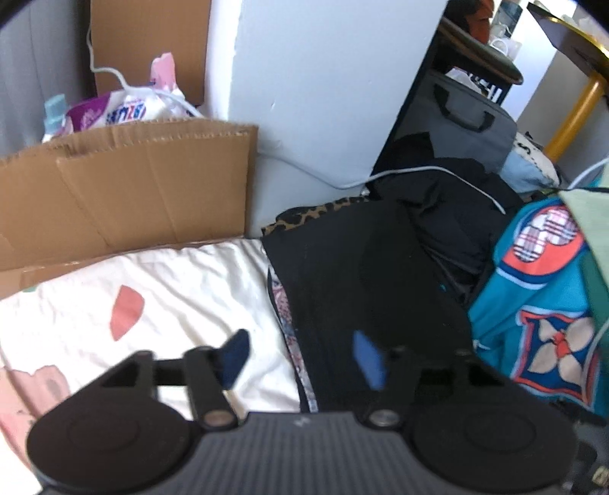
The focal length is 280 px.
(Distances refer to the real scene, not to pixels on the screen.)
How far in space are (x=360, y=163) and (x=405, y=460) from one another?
16.89 inches

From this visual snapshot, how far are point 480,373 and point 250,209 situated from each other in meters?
0.386

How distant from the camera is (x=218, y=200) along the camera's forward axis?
35.2cm

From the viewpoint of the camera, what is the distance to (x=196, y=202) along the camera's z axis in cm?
34.5

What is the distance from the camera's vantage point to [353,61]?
26.2 cm

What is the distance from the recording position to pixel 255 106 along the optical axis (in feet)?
0.940

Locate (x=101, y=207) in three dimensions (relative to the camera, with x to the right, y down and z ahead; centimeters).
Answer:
(-27.1, -8.0, 30.1)

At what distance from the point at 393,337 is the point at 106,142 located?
1.340 ft

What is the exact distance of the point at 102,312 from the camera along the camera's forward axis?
0.325 meters

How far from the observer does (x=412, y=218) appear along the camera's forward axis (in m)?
0.452

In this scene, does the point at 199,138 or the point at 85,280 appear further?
the point at 85,280

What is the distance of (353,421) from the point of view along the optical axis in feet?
0.181

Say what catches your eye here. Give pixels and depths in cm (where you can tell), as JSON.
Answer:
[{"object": "grey bag", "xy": [464, 114], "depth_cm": 49.7}, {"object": "cream bed sheet", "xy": [183, 289], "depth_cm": 35.6}, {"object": "teal patterned garment", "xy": [544, 297]}, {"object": "cardboard box", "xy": [126, 187], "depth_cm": 28.6}, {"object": "folded black garment", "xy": [362, 274], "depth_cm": 31.8}]

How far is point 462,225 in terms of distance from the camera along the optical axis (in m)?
0.448

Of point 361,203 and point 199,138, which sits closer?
point 199,138

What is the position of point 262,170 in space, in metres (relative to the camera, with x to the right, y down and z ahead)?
(-0.056, -0.134, 0.370)

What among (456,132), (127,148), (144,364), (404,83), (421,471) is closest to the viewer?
(421,471)

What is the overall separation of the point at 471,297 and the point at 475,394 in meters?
0.380
